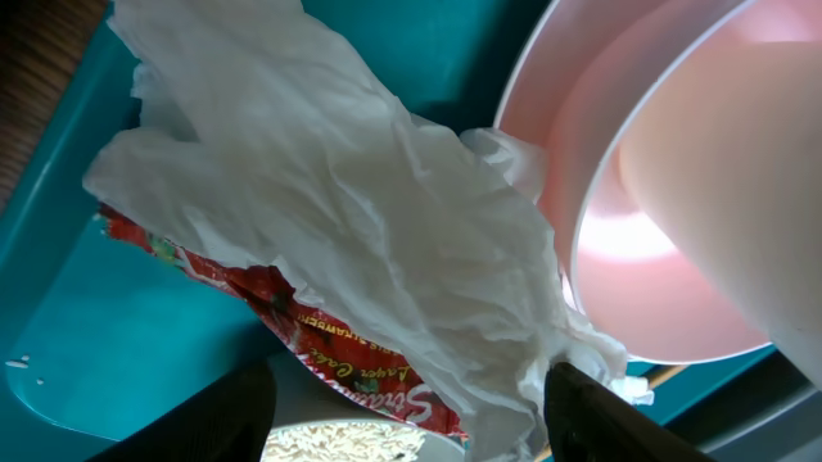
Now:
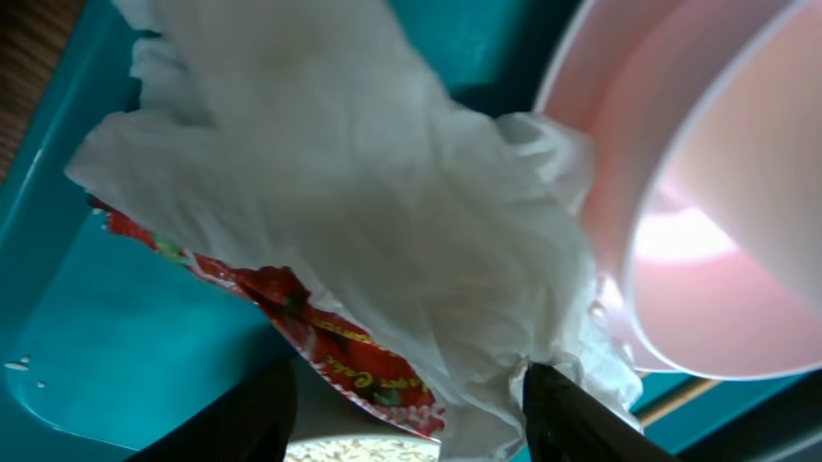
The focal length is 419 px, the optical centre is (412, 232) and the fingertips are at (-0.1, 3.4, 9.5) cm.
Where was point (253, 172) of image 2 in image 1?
[244, 183]
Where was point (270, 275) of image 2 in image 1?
[258, 274]
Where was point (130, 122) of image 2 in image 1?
[135, 139]
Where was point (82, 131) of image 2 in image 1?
[96, 147]
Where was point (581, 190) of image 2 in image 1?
[536, 194]
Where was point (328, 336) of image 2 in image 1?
[312, 331]
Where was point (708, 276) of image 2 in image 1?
[656, 273]
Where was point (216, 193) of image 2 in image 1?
[211, 201]
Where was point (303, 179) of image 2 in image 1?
[285, 187]
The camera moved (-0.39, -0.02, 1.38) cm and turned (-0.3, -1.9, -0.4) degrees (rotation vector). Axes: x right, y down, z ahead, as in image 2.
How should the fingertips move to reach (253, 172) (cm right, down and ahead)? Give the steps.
Match in image 1: (244, 183)
Lens distortion: small
With the camera's turn undone = (244, 183) rotated by (0.3, 1.9, 0.4) degrees = (260, 180)
Disparity in y = 180 − 172 = 8 px, too small to triangulate
Depth by eye ≈ 8.7 cm
Right of the camera = (x − centre x) × depth ÷ focal length = (253 − 412) × 8.7 ÷ 419 = -3.3 cm
Down from the camera = (y − centre y) × depth ÷ focal length = (172 − 232) × 8.7 ÷ 419 = -1.2 cm
From the fingertips = (right, down, depth) − fingertips = (-3.3, -1.2, 8.7) − (-0.1, 3.4, 9.5) = (-3.2, -4.6, -0.8) cm
Between the fingers? no
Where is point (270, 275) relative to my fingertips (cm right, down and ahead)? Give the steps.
Match in image 1: (258, 274)
Lens distortion: small
With the camera's turn undone = (258, 274) rotated by (0.3, 1.9, 0.4) degrees = (273, 270)
Disparity in y = 270 − 275 = -5 px, too small to triangulate
Depth by eye ≈ 11.2 cm
Right of the camera = (x − centre x) × depth ÷ focal length = (270 − 412) × 11.2 ÷ 419 = -3.8 cm
Down from the camera = (y − centre y) × depth ÷ focal length = (275 − 232) × 11.2 ÷ 419 = 1.1 cm
From the fingertips = (right, down, depth) − fingertips = (-3.8, 1.1, 11.2) − (-0.1, 3.4, 9.5) = (-3.7, -2.3, 1.7) cm
Between the fingers? no
